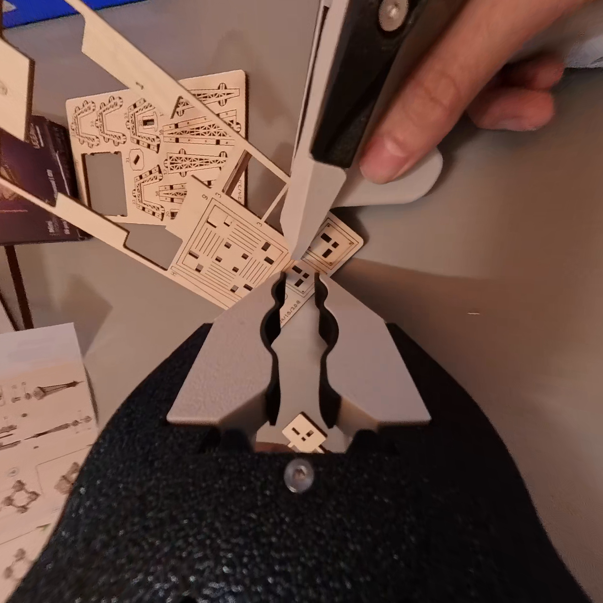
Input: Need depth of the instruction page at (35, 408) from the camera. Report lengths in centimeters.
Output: Looks like 25.0 cm.
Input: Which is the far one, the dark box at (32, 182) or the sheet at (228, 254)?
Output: It's the dark box.
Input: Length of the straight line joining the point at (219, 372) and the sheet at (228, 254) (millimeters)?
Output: I'd say 85 mm.
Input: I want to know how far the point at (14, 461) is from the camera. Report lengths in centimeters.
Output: Around 24.8 cm.
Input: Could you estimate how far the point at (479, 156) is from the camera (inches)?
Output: Its depth is about 4.7 in.
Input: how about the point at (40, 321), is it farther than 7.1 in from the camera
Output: Yes
